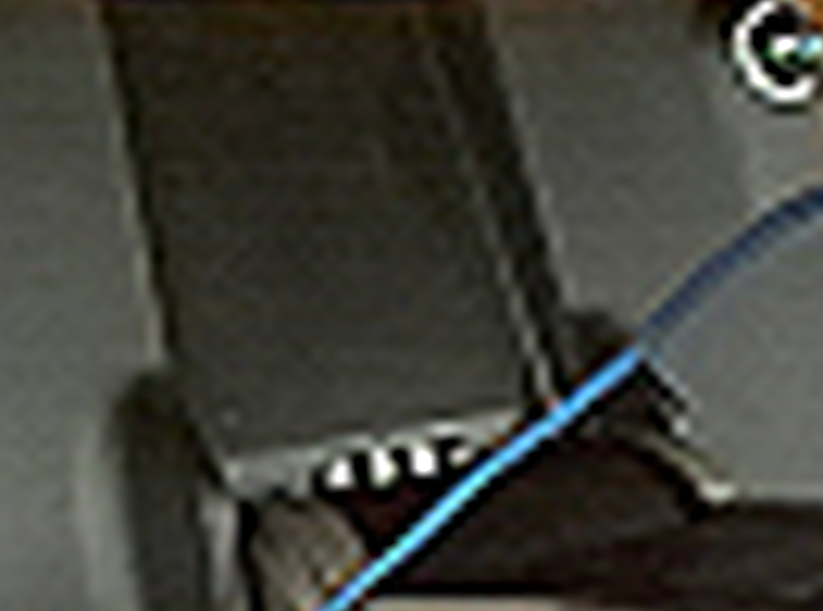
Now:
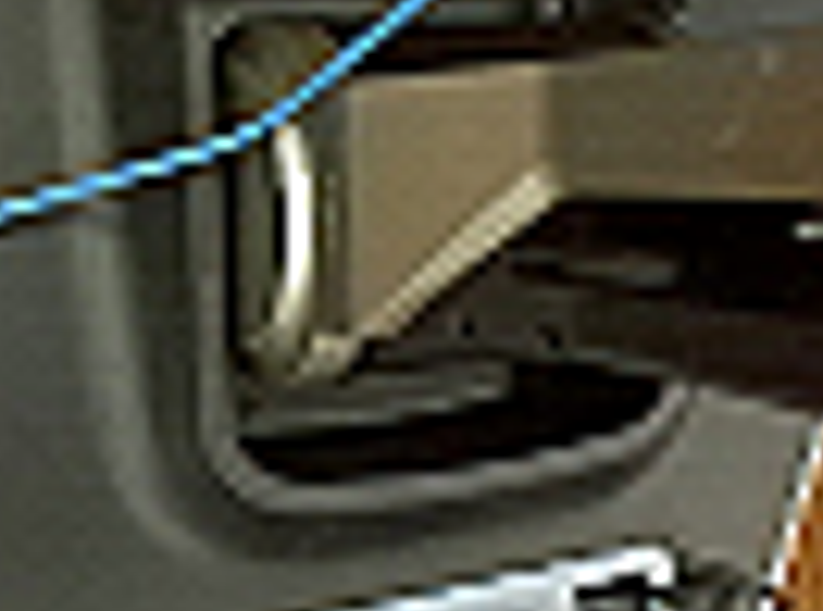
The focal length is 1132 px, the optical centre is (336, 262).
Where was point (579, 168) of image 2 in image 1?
out of view
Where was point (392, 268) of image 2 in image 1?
out of view
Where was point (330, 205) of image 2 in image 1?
out of view
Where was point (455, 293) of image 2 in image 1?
out of view
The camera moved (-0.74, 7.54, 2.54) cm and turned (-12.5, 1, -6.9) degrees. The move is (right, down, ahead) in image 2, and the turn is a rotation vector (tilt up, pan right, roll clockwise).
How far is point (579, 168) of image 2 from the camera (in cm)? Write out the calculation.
In image 1: out of view, so can't triangulate
Estimated depth: about 25.1 cm
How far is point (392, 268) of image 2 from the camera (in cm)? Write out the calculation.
In image 1: out of view, so can't triangulate
Estimated depth: about 30.8 cm
